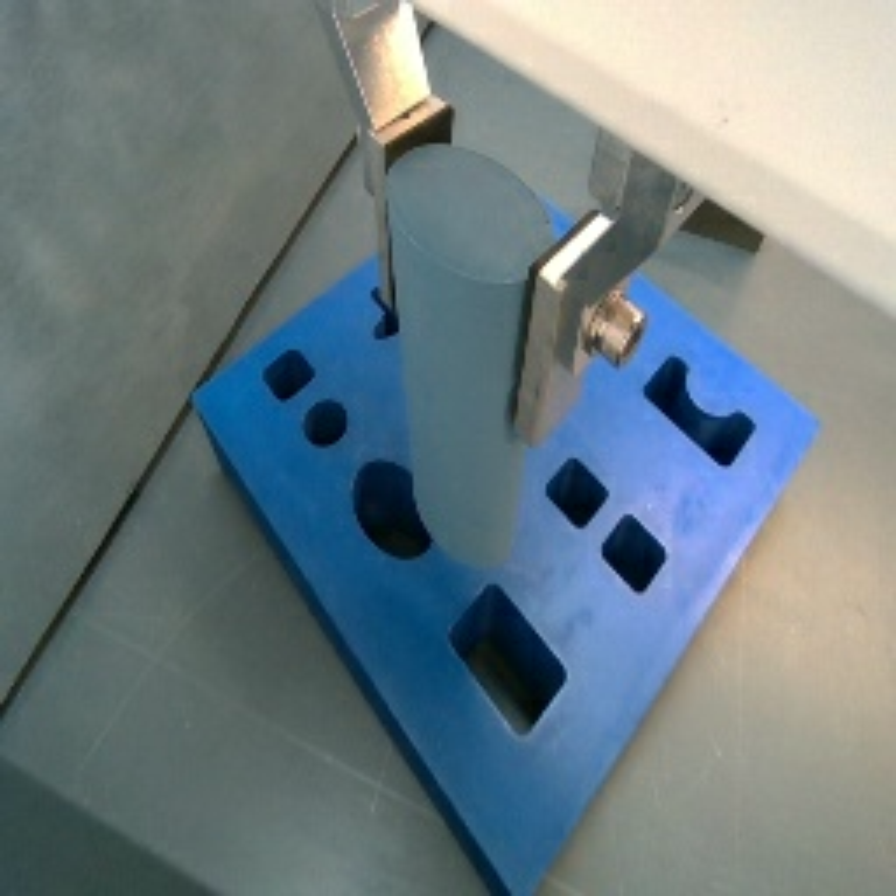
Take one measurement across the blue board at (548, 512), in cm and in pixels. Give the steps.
Physical span ≈ 23.8 cm
Edge pixels: (340, 647), (761, 376)
Span in pixels = √((761 − 340)² + (647 − 376)²) = 501 px
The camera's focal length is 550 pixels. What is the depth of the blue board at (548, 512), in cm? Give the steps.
Distance from the camera = focal length × physical span ÷ span in pixels = 550 × 23.8 ÷ 501 = 26.1 cm
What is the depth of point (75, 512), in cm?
28.6
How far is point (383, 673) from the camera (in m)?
0.219
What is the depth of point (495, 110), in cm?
49.3
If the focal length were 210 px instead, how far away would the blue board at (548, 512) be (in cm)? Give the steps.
Distance from the camera = focal length × physical span ÷ span in pixels = 210 × 23.8 ÷ 501 = 10.0 cm
